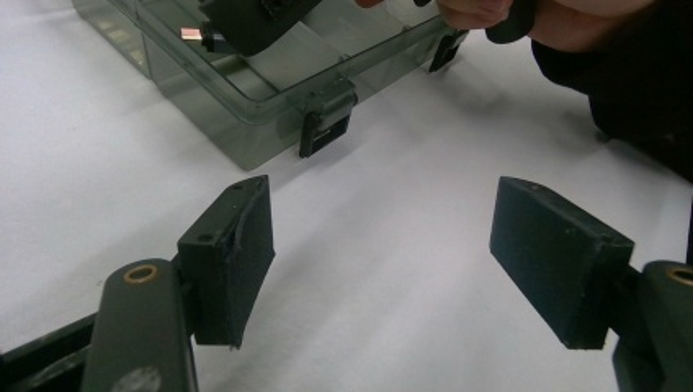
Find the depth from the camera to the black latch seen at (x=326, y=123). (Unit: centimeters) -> 14.4 cm from the camera.
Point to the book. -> I don't see the book anywhere in the frame.
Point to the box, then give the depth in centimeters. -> (x=245, y=105), 11.5 cm
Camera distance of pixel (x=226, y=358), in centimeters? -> Pixel (x=226, y=358) sits about 11.1 cm away.
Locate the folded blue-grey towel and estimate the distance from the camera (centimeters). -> No folded blue-grey towel in view, so I can't say.
